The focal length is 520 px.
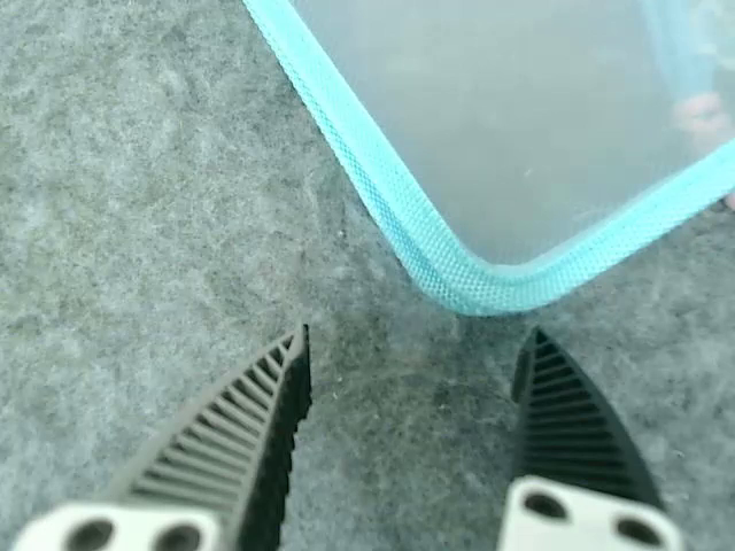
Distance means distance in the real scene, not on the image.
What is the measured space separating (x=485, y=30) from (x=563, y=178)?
44mm

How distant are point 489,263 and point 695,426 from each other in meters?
0.06

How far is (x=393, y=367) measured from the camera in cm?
12.8

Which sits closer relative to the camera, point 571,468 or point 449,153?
point 571,468

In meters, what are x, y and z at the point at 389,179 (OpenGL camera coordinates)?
(0.008, 0.023, -0.128)

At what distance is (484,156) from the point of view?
0.13 metres

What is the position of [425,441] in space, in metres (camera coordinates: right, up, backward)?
(0.016, -0.041, -0.127)

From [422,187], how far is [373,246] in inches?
0.75

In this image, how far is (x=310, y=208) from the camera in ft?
0.44

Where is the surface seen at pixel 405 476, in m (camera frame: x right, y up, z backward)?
(0.012, -0.050, -0.126)

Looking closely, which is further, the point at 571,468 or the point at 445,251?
the point at 445,251

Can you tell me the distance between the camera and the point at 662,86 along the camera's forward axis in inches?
5.32

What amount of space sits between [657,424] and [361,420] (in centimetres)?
7.3

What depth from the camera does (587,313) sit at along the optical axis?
130mm

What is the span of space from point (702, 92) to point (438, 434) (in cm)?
11.1

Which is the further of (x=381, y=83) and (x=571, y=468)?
(x=381, y=83)

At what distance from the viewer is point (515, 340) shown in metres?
0.13

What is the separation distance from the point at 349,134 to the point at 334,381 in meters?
0.06

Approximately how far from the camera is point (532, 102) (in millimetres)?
134

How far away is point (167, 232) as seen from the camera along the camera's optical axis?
0.13 metres

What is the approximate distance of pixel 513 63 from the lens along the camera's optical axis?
0.443ft
